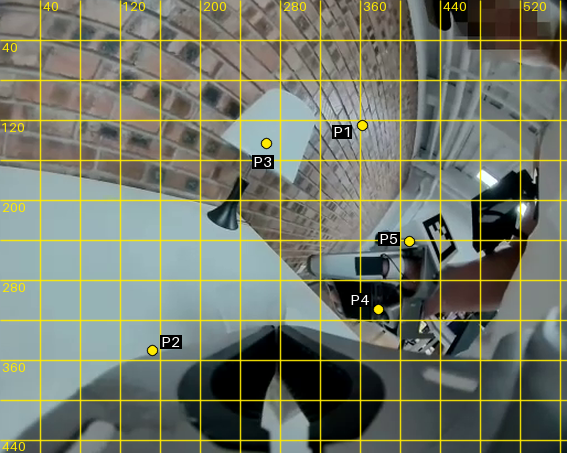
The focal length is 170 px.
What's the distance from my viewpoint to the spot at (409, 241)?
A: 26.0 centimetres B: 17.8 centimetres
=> B: 17.8 centimetres
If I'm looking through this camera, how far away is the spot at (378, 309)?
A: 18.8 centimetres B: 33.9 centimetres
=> A: 18.8 centimetres
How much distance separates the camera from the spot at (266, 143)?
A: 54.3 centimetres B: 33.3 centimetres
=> B: 33.3 centimetres
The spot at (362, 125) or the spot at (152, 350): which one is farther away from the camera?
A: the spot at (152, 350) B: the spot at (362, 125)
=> B: the spot at (362, 125)
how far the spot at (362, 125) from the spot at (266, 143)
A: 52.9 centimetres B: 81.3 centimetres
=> B: 81.3 centimetres
